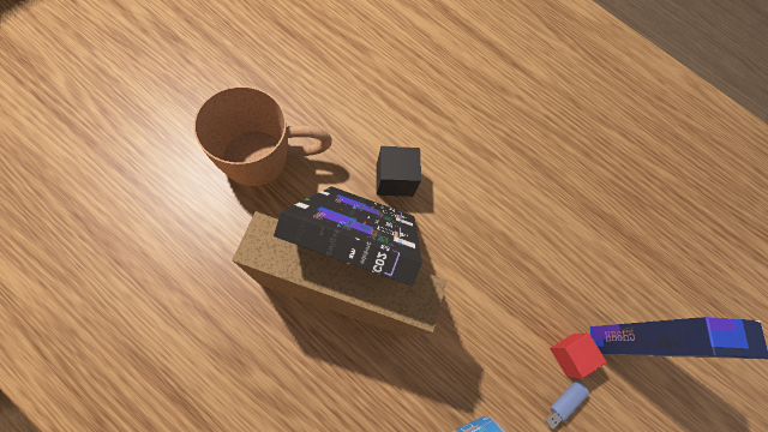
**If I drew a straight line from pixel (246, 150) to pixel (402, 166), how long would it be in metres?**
0.15

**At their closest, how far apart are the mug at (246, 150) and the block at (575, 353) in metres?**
0.27

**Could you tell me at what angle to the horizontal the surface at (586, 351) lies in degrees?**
0

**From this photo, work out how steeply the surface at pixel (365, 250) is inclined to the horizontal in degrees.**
28

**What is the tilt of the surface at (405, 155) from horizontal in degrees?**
0

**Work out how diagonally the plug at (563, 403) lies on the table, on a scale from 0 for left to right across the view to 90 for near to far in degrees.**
38

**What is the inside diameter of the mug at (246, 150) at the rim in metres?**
0.07

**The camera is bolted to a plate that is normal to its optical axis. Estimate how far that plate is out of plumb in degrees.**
70

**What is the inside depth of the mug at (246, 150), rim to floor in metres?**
0.06

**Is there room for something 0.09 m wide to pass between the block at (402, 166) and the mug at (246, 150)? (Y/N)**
N

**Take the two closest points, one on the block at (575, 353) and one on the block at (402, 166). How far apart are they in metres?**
0.19

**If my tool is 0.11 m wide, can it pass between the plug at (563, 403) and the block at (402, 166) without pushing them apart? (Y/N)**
Y

